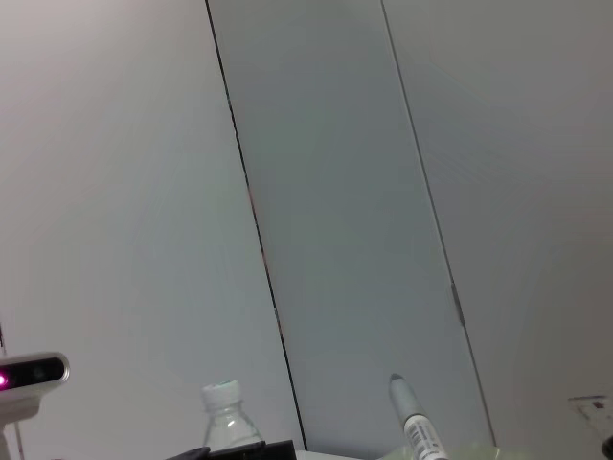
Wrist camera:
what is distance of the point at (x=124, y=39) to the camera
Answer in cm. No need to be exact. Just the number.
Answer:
93
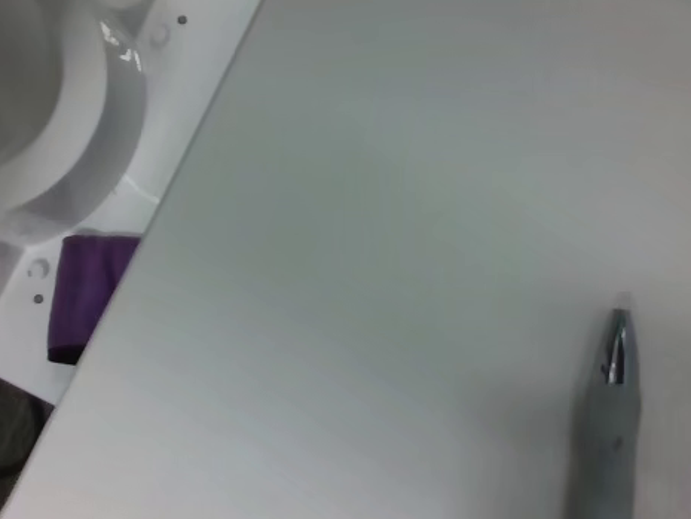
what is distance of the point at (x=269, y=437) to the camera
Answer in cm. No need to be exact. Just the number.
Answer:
20
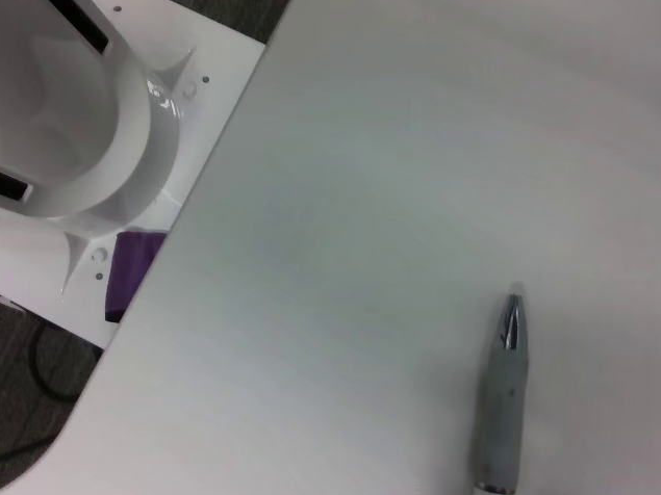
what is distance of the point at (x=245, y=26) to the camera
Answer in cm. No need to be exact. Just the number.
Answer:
102
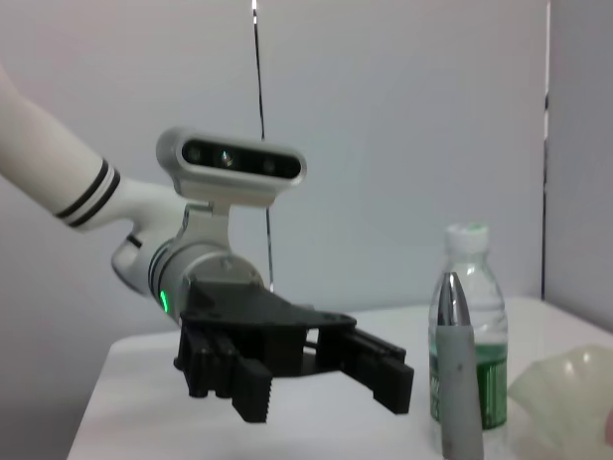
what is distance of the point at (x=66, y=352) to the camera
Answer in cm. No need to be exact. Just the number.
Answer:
80
